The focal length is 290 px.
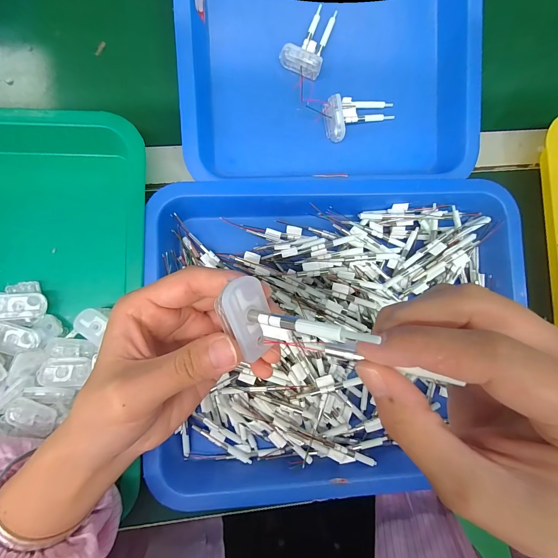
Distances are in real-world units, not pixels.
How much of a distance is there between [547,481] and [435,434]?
0.106 ft

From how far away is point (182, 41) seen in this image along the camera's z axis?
0.231 meters

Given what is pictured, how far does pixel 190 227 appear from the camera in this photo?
26.6cm

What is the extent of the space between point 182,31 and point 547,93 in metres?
1.239

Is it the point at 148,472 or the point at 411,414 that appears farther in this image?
the point at 148,472

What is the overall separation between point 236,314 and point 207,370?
0.029 m

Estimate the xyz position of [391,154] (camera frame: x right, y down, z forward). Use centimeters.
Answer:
(11.0, -12.2, 28.1)

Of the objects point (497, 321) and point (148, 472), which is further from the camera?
point (148, 472)

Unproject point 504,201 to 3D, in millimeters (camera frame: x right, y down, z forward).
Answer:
(202, -69, 260)

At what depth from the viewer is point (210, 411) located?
0.831 feet

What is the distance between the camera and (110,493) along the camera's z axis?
8.08 inches

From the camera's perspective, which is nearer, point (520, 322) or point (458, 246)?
point (520, 322)

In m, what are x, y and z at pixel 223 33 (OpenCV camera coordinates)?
(-0.052, -0.225, 0.261)

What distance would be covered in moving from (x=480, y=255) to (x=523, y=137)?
133mm

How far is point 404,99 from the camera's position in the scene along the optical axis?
283 millimetres

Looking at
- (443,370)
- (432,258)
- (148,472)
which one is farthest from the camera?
(432,258)

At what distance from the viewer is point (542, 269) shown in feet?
0.977

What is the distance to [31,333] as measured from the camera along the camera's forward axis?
0.782 feet

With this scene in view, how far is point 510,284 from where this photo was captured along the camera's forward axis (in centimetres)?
26.1

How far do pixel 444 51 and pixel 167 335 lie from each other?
13.65 inches

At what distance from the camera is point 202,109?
0.247m

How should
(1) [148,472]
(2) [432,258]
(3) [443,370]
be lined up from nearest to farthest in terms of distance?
1. (3) [443,370]
2. (1) [148,472]
3. (2) [432,258]

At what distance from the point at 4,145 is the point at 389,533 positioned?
0.576m
